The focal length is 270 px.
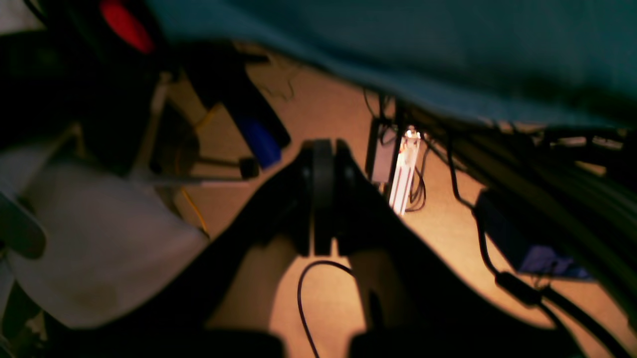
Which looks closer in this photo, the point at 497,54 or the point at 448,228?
the point at 497,54

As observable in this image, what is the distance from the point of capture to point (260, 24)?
13.2 cm

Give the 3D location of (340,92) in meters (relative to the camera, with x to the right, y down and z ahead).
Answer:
(0.052, -0.286, 0.863)

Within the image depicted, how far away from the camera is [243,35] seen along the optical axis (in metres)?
0.137

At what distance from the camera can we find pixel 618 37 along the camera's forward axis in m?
0.122

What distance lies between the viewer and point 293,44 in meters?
0.136

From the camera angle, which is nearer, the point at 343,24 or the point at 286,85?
the point at 343,24

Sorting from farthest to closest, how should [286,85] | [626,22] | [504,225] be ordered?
[286,85] > [504,225] > [626,22]

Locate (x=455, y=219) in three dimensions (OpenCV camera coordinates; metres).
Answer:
(0.492, 0.141, 1.009)

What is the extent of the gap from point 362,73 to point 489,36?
61mm

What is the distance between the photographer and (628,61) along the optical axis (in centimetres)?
12.6

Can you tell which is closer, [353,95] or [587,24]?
[587,24]

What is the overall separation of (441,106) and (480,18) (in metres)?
0.043

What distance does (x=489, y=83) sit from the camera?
139mm

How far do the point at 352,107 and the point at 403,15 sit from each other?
0.772m

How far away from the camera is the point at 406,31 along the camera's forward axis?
0.421ft

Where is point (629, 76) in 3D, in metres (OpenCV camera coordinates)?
(0.151, -0.052, 0.130)

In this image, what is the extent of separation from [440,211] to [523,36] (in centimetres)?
95.6

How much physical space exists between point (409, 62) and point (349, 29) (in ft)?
0.112

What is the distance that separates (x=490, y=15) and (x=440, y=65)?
0.093 ft

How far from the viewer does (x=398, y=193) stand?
0.930m

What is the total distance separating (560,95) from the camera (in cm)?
14.0

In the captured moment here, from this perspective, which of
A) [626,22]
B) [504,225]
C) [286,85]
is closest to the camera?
[626,22]
